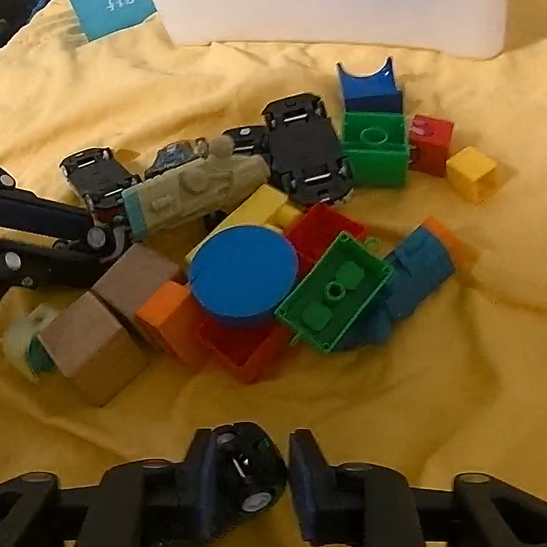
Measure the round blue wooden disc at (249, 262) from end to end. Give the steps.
Real span ≈ 4.0 cm
Edge pixels: (212, 316), (273, 230)
Apparent span = √((273 - 212)² + (316 - 230)²) = 105 px
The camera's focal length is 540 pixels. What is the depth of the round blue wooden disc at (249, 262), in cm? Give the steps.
Depth = focal length · real span / apparent span = 540 · 4.0 / 105 = 20.6 cm
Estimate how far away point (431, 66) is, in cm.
28.4
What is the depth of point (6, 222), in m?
0.224
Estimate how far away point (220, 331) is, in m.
0.194
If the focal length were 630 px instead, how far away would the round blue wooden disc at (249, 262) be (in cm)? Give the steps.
Depth = focal length · real span / apparent span = 630 · 4.0 / 105 = 24.0 cm
